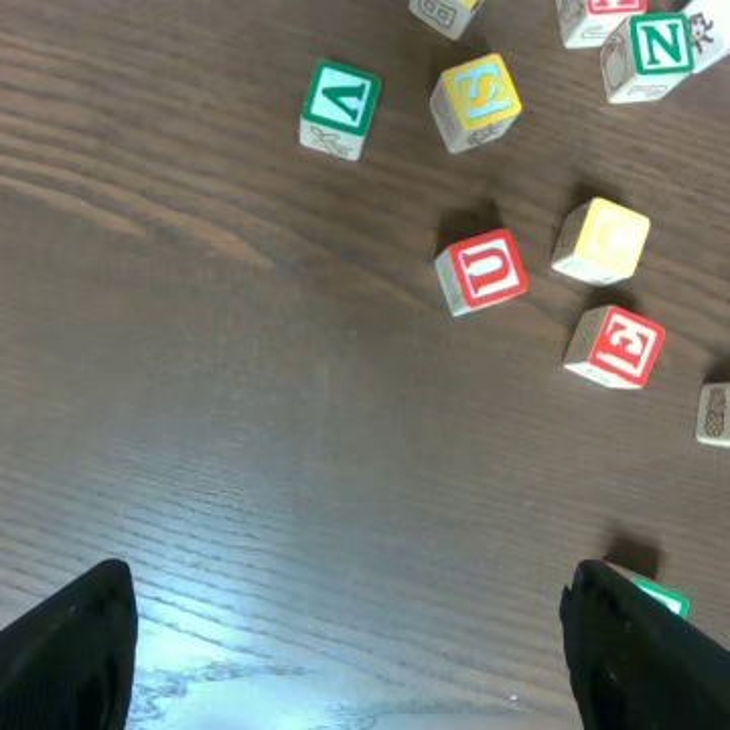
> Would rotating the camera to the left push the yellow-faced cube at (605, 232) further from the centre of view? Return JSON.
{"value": "yes"}
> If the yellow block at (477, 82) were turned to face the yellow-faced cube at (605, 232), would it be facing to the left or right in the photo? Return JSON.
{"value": "right"}
